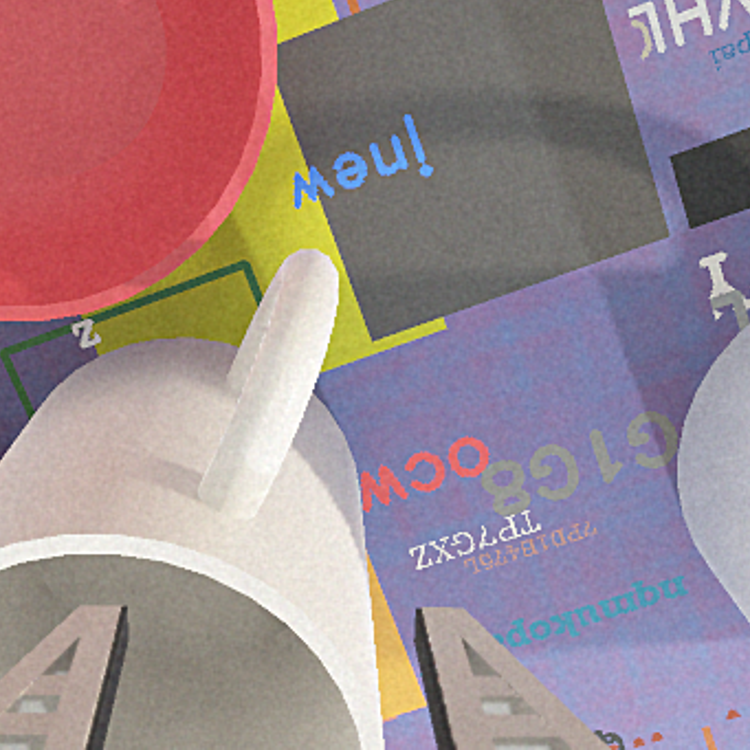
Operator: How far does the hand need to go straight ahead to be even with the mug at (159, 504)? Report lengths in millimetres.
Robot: 43 millimetres
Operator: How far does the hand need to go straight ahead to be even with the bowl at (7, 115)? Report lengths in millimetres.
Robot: 133 millimetres
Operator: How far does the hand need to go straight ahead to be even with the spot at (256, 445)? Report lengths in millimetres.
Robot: 44 millimetres
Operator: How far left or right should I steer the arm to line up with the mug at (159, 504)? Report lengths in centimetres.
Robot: left by 1.7 centimetres
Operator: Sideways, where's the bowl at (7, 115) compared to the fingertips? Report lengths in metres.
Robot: left by 0.057 metres
